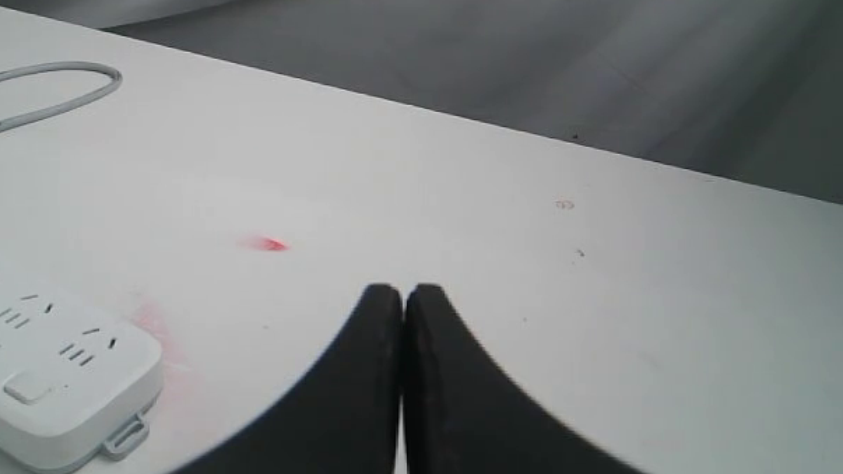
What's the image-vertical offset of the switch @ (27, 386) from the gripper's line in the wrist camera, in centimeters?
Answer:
down: 10.0cm
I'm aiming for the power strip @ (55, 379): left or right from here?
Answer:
left
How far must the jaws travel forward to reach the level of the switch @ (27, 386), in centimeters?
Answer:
about 13.0cm
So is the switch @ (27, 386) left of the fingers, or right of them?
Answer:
left
